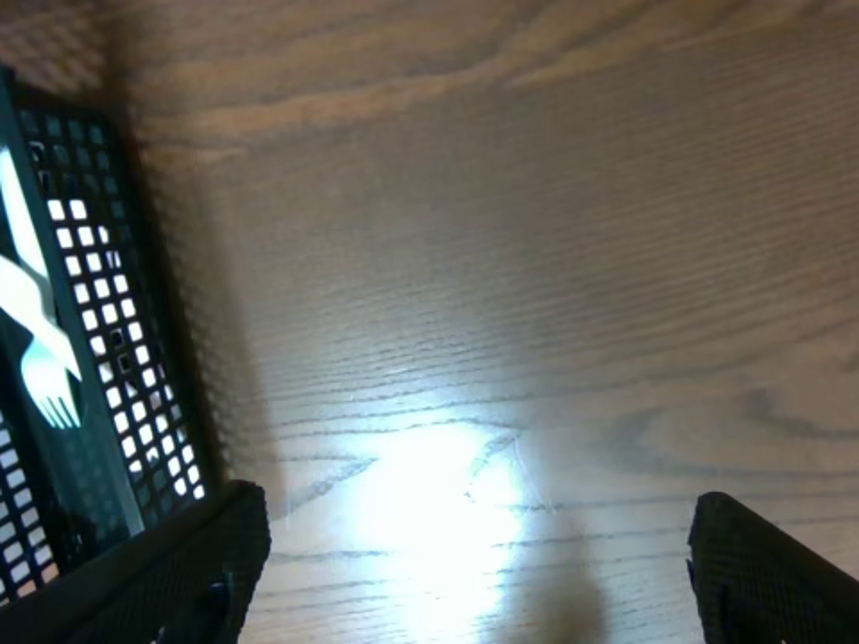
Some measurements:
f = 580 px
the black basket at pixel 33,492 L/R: left
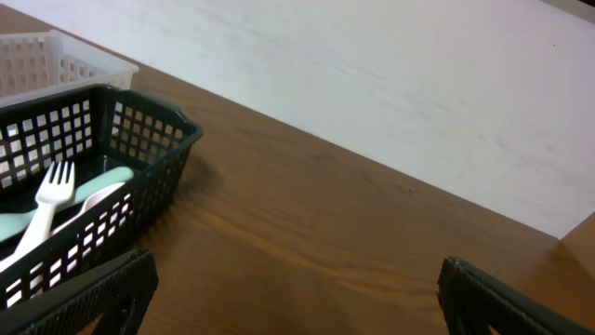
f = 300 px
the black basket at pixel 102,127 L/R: left
